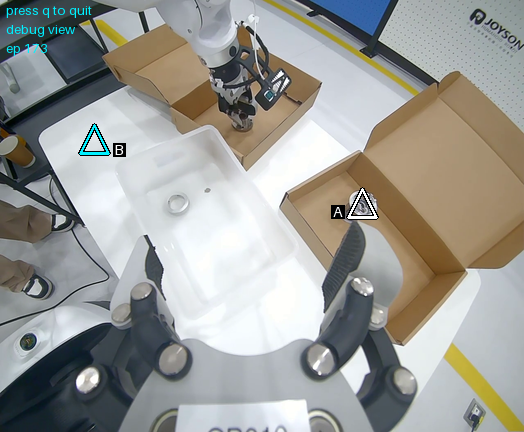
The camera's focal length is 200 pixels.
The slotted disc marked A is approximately 0.053 metres in width.
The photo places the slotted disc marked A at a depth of 0.392 metres.
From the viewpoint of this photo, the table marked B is 0.460 metres away.
